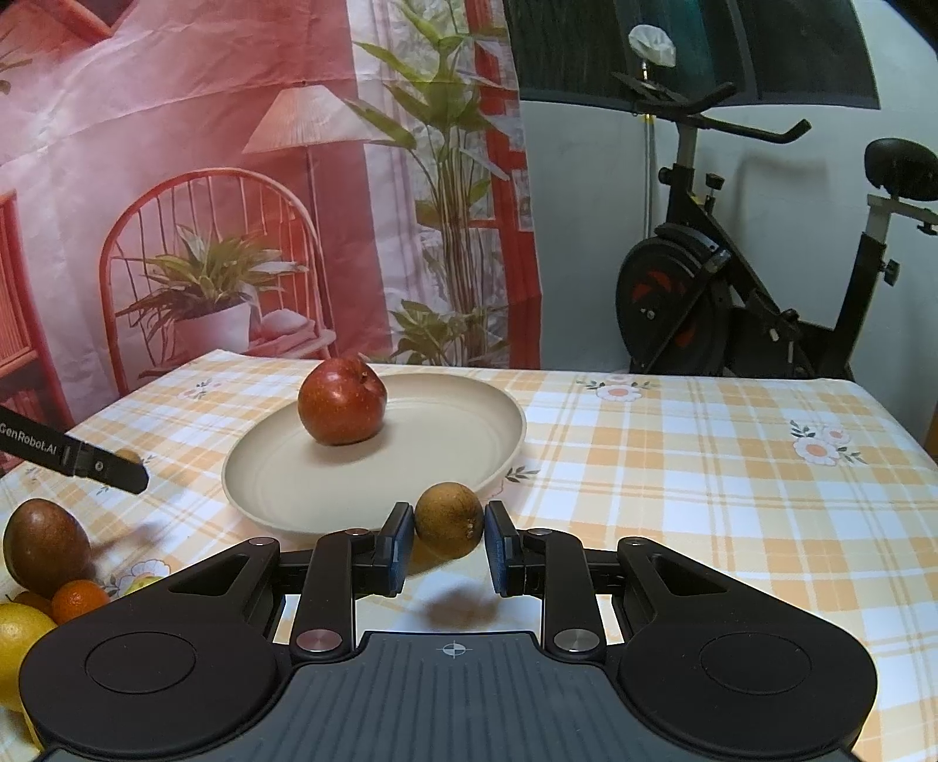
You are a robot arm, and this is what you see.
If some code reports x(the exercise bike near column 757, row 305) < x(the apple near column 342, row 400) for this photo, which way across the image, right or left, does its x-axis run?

left

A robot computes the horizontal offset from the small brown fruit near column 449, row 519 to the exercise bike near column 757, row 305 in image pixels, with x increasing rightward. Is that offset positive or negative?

positive

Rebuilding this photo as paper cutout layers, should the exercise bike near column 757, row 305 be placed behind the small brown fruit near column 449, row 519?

yes

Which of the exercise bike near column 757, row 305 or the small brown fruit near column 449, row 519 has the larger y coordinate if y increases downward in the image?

the small brown fruit

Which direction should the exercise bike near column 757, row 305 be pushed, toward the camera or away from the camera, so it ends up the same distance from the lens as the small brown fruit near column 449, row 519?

toward the camera

